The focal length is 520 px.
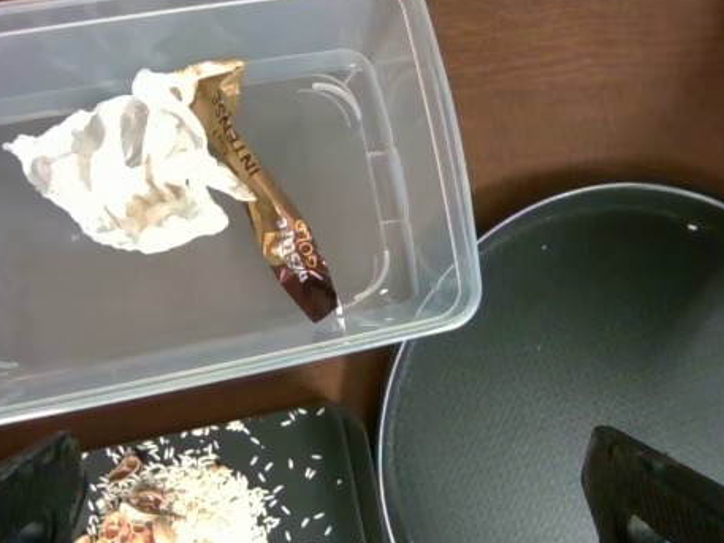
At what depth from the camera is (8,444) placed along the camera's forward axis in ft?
1.019

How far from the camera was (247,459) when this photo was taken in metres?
0.329

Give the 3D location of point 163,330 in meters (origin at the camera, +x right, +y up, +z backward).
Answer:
(-0.128, -0.038, -0.327)

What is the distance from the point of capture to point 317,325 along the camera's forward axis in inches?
12.57

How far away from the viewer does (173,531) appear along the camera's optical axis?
0.314m

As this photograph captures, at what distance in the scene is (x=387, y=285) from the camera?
0.345 metres

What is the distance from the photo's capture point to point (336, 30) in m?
0.310

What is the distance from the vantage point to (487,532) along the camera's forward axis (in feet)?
1.149

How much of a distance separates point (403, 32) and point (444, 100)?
4.7 centimetres

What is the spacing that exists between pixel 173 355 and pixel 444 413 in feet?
0.600

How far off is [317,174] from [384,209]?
0.166 feet

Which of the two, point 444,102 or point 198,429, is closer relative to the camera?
point 444,102

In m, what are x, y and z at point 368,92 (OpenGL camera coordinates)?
(0.004, 0.121, -0.350)

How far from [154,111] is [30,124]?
0.324 ft

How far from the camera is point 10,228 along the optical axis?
316 mm

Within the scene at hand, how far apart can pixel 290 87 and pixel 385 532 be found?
301 mm

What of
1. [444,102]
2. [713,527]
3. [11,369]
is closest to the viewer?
[713,527]

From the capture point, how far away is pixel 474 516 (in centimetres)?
34.9

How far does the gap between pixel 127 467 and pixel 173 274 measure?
12.6cm

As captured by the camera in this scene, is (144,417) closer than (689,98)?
Yes

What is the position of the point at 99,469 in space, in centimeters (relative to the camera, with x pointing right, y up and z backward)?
(-16.6, -12.5, -31.5)

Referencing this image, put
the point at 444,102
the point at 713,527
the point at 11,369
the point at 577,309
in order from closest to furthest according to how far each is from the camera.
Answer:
1. the point at 713,527
2. the point at 444,102
3. the point at 11,369
4. the point at 577,309
